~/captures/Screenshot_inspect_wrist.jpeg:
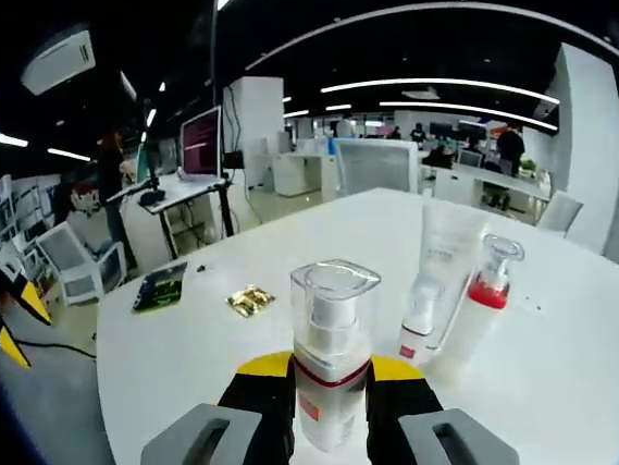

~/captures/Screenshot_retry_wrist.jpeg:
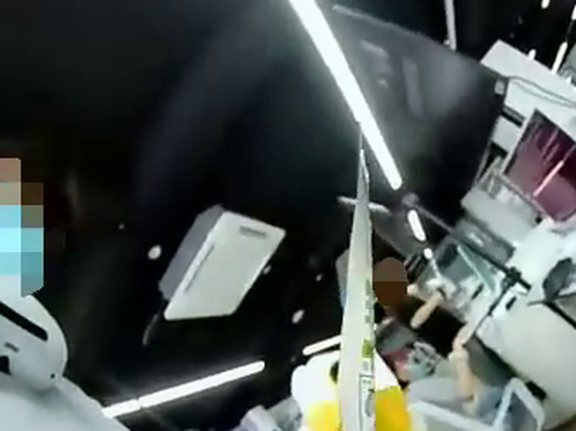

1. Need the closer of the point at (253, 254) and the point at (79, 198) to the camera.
The point at (79, 198)
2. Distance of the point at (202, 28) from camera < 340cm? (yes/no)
Yes
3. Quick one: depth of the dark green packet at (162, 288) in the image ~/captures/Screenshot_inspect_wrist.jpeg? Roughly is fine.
Approx. 39cm
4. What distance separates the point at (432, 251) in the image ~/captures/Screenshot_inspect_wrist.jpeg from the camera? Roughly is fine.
Approx. 17cm
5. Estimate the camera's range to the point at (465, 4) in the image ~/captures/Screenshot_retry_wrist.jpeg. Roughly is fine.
Approx. 331cm
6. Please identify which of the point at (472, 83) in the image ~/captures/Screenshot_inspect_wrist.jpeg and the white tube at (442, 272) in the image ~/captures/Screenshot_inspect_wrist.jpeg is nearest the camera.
The white tube at (442, 272) in the image ~/captures/Screenshot_inspect_wrist.jpeg
